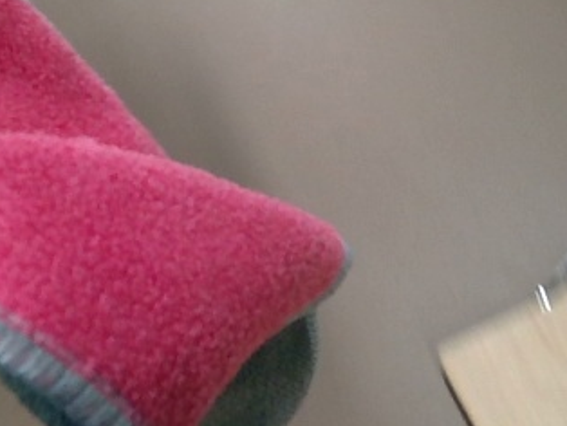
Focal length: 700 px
**In terms of distance to the camera, which is greater: point (369, 27) or point (378, 407)?**
point (369, 27)

**What's the straight distance from point (369, 27) over to point (407, 383)?**
27.2 centimetres

**Can you see whether point (407, 383) or point (334, 141) is farther from the camera?**
point (334, 141)

**Estimate the distance from the camera to point (566, 60).**
47.7 centimetres

**From where this photo was taken, how far away is point (551, 190)?**
43.9 centimetres

**From the camera, how far is point (304, 194)?**
48.8 centimetres

**Point (304, 194) and point (551, 190): distance?**
15.4 centimetres

